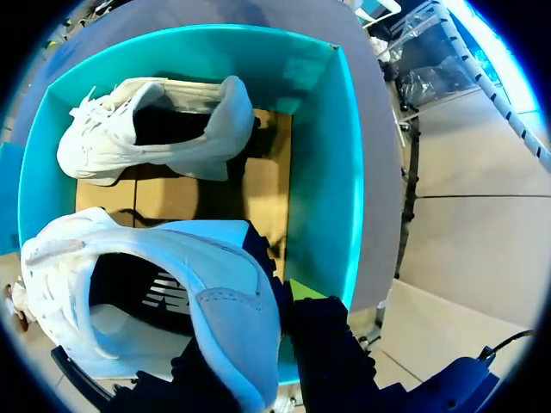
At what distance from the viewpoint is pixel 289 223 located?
0.233m

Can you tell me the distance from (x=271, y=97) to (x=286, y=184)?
0.384 ft

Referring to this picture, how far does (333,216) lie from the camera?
13.2cm

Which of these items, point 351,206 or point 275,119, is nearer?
point 351,206

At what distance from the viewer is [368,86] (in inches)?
11.02

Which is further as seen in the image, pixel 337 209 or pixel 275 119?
pixel 275 119

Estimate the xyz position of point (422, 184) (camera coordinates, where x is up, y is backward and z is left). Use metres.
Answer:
(0.218, -1.124, -1.224)

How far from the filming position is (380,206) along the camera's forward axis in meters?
0.282

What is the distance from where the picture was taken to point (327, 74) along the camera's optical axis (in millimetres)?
130

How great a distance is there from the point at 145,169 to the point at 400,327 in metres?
1.668

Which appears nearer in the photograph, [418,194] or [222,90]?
[222,90]

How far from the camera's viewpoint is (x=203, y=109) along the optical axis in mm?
163

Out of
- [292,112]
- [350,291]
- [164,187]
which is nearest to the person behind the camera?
[350,291]

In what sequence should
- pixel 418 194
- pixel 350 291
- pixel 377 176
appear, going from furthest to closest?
pixel 418 194 > pixel 377 176 > pixel 350 291

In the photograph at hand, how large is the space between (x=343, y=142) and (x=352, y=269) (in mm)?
90

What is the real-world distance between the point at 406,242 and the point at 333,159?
4.870ft

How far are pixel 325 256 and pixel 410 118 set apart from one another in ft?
5.662

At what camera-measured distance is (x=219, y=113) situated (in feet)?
0.346

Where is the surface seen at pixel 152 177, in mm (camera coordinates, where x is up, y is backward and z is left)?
(44, -200, 160)

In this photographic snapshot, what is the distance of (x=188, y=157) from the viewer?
5.52 inches

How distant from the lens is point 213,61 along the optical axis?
0.417ft

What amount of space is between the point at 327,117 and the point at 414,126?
1.852 m

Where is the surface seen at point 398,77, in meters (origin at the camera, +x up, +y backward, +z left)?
(1.415, -1.191, -1.319)
